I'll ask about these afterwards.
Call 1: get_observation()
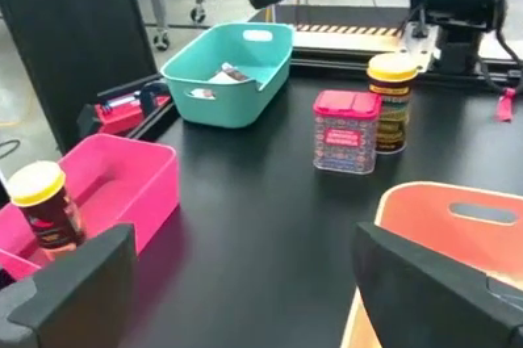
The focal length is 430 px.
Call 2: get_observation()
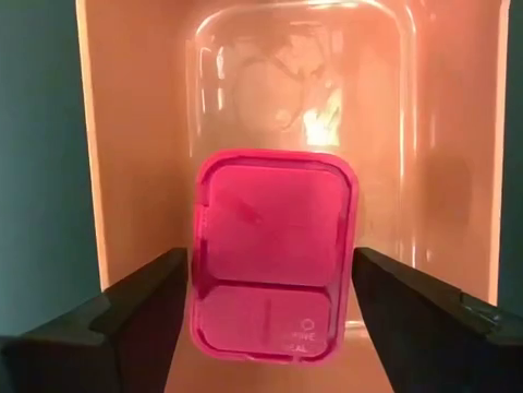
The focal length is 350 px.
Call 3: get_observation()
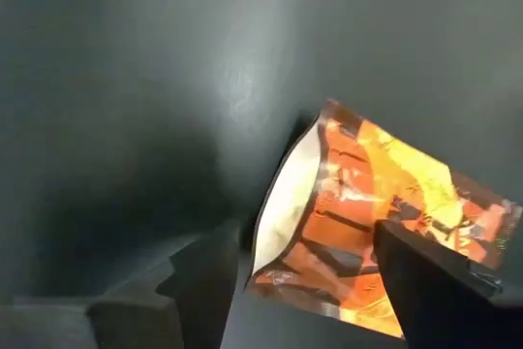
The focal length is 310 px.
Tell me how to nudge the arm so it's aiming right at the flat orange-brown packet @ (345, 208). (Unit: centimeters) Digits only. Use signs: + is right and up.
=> 1.2, 1.0
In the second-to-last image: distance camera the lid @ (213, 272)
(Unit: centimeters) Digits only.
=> 10.3
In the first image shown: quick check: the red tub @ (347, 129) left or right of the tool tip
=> right
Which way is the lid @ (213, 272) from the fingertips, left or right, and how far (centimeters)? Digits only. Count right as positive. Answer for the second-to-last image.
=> -1.8
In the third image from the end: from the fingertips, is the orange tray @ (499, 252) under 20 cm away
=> No.
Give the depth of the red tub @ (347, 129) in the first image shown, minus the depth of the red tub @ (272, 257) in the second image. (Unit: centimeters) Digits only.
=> 35.5
